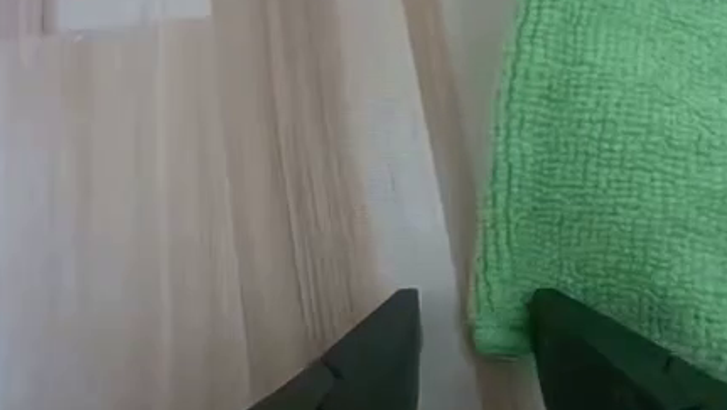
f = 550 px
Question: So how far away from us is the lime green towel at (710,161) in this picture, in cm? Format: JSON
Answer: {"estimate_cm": 9.7}

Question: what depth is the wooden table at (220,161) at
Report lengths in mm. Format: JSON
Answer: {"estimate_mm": 115}

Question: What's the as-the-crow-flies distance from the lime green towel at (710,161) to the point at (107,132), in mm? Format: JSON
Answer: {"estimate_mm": 119}

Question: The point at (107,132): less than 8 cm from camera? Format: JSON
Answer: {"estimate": false}

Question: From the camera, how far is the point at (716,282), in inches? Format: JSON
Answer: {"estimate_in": 3.7}

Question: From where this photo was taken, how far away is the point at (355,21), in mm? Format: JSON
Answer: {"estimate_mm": 123}

